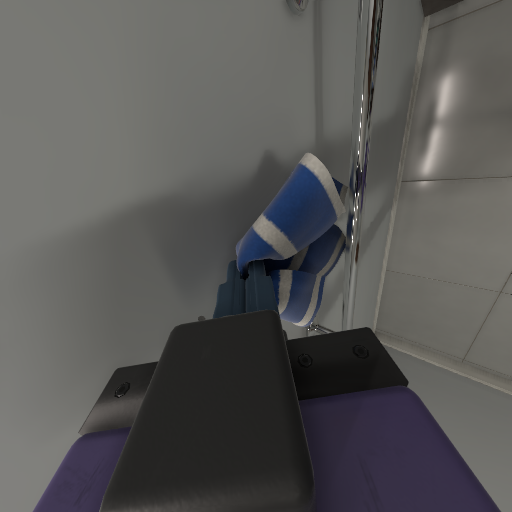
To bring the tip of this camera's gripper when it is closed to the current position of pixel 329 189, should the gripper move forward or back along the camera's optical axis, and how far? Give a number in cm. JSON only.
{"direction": "back", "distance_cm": 3.1}

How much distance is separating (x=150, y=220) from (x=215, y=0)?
14.9 cm

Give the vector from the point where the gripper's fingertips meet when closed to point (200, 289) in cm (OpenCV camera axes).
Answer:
(-3.9, 1.4, 0.2)

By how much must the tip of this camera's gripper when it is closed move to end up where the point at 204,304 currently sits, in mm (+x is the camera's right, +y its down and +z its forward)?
(-38, 28, 8)

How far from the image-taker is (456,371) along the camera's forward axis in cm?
131.6

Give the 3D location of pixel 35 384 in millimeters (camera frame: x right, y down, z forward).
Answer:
(-106, 62, 93)

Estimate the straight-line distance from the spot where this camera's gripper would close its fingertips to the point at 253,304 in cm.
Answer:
5.5

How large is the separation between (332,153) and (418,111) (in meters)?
1.04

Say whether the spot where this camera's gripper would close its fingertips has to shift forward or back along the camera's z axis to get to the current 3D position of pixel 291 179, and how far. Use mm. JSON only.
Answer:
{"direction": "back", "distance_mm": 35}

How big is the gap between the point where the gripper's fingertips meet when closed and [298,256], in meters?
0.07

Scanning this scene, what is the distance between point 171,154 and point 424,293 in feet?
5.55

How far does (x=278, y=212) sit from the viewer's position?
0.407ft

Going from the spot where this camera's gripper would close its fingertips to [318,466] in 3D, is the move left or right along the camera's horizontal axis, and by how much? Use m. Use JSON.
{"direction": "right", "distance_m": 0.020}

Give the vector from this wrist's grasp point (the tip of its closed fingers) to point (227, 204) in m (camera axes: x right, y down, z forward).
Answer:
(-0.018, -0.058, 0.007)

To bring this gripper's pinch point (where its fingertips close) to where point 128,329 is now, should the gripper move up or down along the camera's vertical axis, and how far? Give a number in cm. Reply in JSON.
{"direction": "down", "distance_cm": 3.2}

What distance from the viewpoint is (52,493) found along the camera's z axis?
0.147 feet

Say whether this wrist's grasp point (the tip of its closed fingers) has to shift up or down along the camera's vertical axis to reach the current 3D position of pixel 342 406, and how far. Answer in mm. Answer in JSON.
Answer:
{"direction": "down", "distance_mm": 25}

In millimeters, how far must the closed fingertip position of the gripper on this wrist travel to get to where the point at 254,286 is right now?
41

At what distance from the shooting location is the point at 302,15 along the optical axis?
0.641 feet

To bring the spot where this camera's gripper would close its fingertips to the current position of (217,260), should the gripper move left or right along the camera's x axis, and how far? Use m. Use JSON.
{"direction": "left", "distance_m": 0.027}
